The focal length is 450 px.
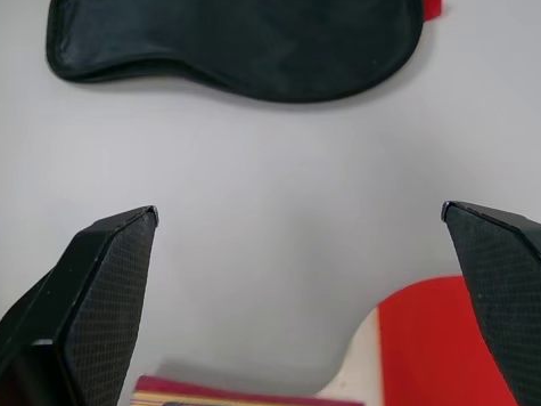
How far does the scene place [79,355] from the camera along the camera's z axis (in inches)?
2.48

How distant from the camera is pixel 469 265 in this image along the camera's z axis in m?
0.10

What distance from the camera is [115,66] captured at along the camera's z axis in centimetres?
26.5

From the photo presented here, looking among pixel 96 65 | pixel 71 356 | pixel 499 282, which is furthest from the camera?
pixel 96 65

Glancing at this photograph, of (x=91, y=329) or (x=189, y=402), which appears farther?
(x=189, y=402)

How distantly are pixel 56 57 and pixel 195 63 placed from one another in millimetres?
88

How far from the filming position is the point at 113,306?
0.247 ft

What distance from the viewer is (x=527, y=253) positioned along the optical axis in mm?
75

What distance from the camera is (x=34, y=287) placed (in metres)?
0.07

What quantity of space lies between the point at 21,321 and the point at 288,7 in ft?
0.91

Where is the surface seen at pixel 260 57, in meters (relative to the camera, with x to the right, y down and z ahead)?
(-0.006, -0.090, 0.275)

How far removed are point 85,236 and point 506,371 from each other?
78 millimetres

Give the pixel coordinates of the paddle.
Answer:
[427,363]

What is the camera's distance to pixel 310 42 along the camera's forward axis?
0.28 meters

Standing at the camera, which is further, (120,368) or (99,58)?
(99,58)

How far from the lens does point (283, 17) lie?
288 mm

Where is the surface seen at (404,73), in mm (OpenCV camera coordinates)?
(89, -86, 297)

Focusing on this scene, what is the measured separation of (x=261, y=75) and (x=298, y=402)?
0.18 metres
